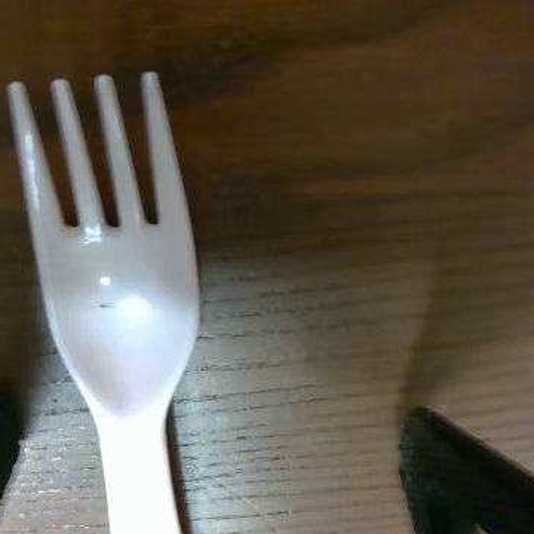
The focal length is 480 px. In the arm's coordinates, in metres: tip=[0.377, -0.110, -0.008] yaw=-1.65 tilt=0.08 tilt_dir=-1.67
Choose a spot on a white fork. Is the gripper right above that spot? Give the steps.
White fork: at (117, 272)
Where the gripper would land: (202, 427)
Offset right in the image ≈ -0.014 m
Offset up in the image ≈ 0.036 m
Image right, in the arm's axes = (cos(yaw), sin(yaw)) = (cos(-1.65), sin(-1.65)) = (-0.079, -0.997)
Image up, in the arm's axes = (-sin(yaw), cos(yaw)) = (0.997, -0.079)
Move = offset right · image right + offset up · image up = -0.014 · (-0.079, -0.997) + 0.036 · (0.997, -0.079) = (0.037, 0.011) m
New position = tip + move = (0.377, -0.110) + (0.037, 0.011) = (0.414, -0.099) m
Length of the move = √(0.037² + 0.011²) = 0.039 m
Lined up (within 0.02 m)? 0.039 ≥ 0.02, so no
